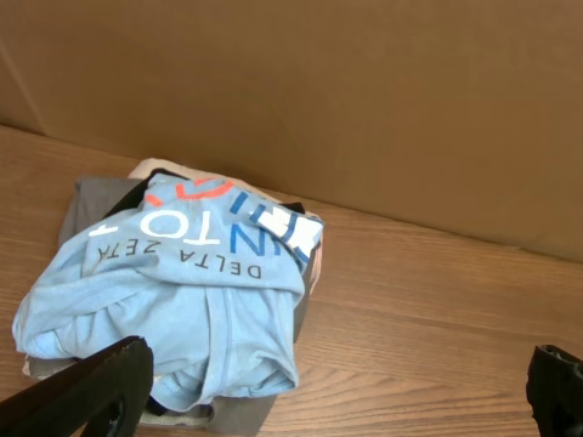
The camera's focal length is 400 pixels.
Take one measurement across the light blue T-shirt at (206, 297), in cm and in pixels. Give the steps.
Real span ≈ 21.8 cm
Edge pixels: (65, 243), (292, 331)
Span in the image = √((292 − 65)² + (331 − 243)²) = 243 px
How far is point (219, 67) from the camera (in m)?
0.43
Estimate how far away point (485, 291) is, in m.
0.67
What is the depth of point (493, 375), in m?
0.59
